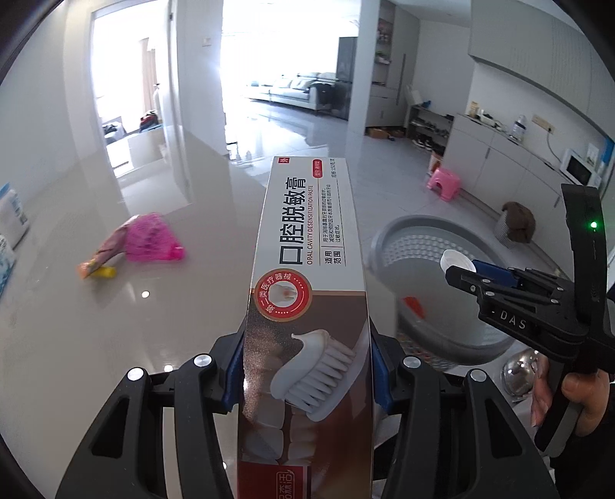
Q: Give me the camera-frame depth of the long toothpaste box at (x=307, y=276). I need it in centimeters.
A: 10.3 cm
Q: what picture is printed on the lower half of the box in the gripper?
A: It shows a toothbrush head with white bristles in front of large teeth.
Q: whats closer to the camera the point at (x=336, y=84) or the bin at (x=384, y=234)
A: the bin at (x=384, y=234)
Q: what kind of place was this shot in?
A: It looks like a home interior with grey and white cabinets on the right and a sofa in the bright room at the back.
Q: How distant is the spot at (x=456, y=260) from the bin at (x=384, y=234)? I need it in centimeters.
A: 15.0 cm
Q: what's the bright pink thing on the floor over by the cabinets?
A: It looks like a small pink plastic stool.
